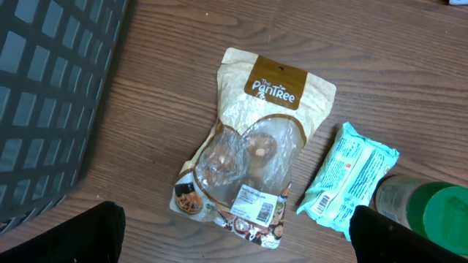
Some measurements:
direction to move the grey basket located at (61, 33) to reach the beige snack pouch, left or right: right
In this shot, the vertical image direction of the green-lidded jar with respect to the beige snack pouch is down.
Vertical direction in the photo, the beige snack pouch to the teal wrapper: down.
